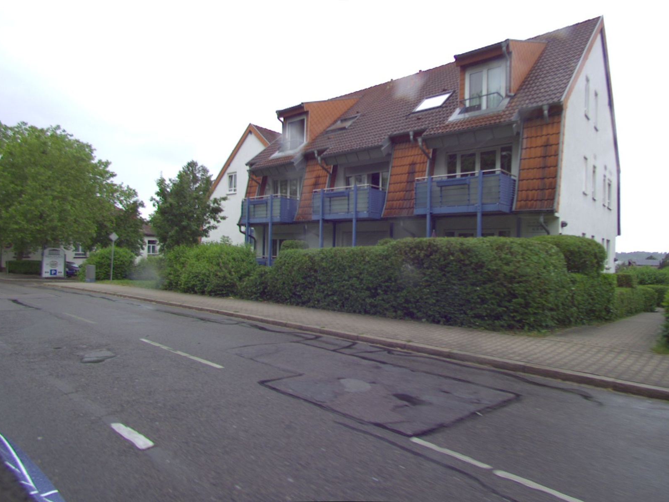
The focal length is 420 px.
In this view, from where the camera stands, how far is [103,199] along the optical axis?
3710cm

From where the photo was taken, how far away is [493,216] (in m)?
13.5

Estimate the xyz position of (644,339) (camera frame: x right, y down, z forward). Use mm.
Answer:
(6312, 1753, 8318)

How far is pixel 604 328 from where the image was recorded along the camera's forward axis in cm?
987

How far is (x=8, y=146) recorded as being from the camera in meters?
36.5

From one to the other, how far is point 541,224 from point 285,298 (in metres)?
8.16

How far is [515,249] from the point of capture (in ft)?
29.4

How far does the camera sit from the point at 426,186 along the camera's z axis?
1365cm

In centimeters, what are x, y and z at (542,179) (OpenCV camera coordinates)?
(618, -206, 1224)

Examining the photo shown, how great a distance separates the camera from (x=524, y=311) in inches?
337

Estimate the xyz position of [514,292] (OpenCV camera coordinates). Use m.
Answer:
(3.70, 0.83, 8.48)

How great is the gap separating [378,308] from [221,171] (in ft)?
76.9

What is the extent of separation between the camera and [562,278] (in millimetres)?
8881

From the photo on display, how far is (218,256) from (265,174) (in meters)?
5.04

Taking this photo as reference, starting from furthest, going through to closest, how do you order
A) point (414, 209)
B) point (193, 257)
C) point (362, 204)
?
point (193, 257)
point (362, 204)
point (414, 209)

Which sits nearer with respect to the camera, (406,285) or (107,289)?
(406,285)

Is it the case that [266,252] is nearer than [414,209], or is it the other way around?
[414,209]

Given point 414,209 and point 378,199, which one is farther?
point 378,199

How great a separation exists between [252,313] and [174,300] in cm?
569

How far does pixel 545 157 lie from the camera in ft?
40.3

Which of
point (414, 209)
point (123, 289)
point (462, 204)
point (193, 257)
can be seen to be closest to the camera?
point (462, 204)

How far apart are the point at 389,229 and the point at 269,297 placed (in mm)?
5328

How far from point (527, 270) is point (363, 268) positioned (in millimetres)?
4219
